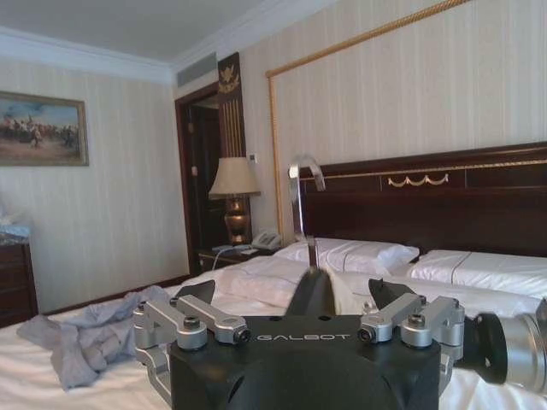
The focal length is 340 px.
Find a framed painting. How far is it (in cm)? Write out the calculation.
Location: (43, 128)
Edges: (44, 96), (44, 165)
Apparent span = 165 − 96 = 69 px
Actual span ≈ 60.0 cm
Distance from the camera = focal length × actual span / apparent span = 340 × 60.0 / 69 = 295.7 cm
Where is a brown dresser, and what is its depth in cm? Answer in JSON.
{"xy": [18, 292], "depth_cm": 244.0}
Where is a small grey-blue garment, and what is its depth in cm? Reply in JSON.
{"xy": [96, 337], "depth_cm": 98.0}
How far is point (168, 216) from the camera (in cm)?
379.4
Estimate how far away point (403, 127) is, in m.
2.011
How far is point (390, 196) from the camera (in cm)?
206.7
